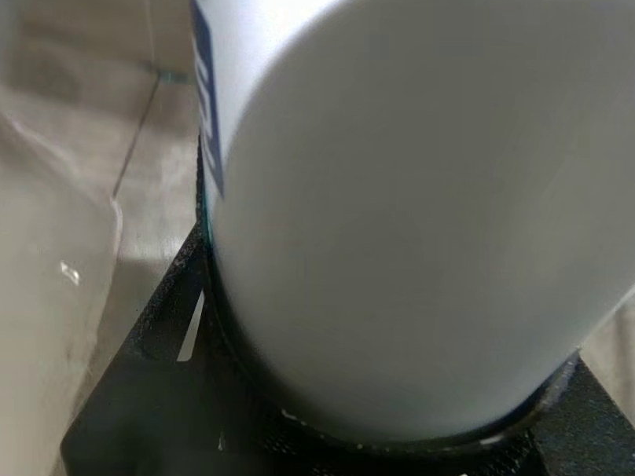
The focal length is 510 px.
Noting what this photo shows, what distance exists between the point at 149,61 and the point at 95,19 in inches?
2.30

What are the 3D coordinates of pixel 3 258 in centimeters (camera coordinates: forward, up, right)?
(40.5, -1.6, -26.1)

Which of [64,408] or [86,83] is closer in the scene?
[64,408]

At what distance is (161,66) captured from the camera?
0.48 meters

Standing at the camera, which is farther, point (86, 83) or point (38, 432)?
point (86, 83)

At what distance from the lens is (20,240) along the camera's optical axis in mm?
413

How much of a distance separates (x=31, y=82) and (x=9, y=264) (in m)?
0.18

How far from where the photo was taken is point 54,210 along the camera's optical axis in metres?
0.43

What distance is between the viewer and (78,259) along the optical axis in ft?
1.37

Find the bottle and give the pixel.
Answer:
(414, 195)

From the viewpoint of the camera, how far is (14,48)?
0.47 m

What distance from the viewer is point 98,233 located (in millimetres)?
428

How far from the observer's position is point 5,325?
38.6 cm

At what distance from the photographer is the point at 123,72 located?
484 mm

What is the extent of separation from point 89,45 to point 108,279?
0.755ft

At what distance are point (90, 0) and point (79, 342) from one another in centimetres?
30.0

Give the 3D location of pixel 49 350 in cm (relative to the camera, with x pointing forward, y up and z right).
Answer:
(38.5, -8.8, -21.1)
